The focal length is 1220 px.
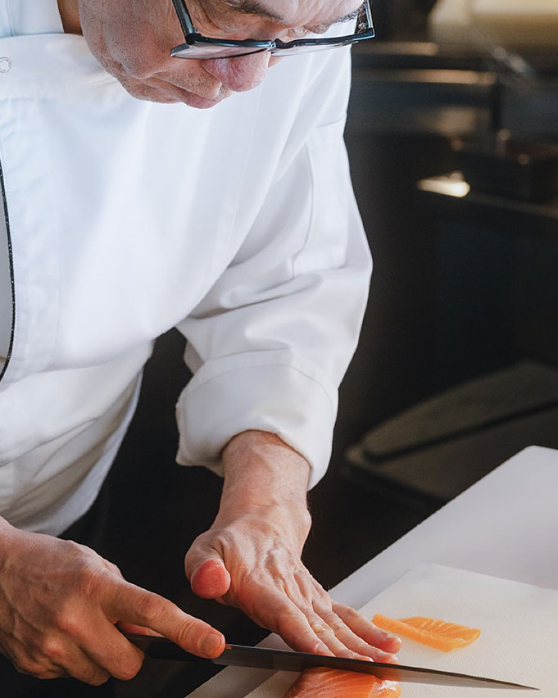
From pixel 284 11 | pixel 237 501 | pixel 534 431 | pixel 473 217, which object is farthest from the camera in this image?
pixel 534 431

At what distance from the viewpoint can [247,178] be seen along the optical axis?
1.38 m

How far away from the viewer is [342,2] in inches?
42.3

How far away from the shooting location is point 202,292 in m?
1.41

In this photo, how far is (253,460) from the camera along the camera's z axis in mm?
1351

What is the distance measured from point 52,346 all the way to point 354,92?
253cm

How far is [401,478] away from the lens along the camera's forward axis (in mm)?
2953

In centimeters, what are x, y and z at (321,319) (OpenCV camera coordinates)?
(5, -3, 147)

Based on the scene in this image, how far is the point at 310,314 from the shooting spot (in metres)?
1.46

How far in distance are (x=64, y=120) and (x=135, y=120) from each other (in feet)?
0.26

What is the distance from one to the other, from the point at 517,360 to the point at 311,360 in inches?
70.5

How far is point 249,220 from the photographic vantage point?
1405 mm

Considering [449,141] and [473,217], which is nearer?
[473,217]

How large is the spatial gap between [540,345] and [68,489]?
1774 mm

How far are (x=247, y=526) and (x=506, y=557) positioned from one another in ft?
0.90

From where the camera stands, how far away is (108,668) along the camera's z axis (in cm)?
109

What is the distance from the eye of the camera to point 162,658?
3.56ft

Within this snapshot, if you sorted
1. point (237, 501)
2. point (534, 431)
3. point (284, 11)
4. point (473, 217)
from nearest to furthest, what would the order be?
1. point (284, 11)
2. point (237, 501)
3. point (473, 217)
4. point (534, 431)

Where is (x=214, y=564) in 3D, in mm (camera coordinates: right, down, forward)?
(-60, 197, 1135)

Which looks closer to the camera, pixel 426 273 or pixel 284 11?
pixel 284 11

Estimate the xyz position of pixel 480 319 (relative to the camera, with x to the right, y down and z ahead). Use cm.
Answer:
(52, -8, 317)

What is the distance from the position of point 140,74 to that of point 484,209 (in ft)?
4.91

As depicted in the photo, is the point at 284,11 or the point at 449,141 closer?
the point at 284,11
